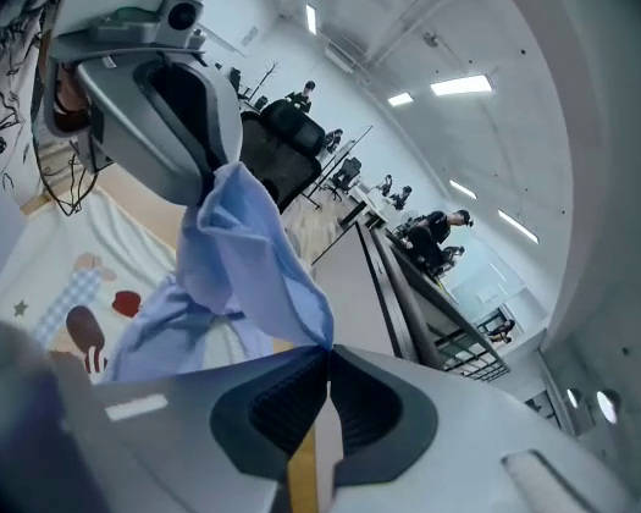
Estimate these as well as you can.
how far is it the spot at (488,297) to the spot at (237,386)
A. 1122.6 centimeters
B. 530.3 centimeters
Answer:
B
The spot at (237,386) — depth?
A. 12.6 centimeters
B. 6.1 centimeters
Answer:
B
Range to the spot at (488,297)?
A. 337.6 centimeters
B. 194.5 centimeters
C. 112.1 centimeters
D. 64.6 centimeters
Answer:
A
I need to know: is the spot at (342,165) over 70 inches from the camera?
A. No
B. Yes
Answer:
B
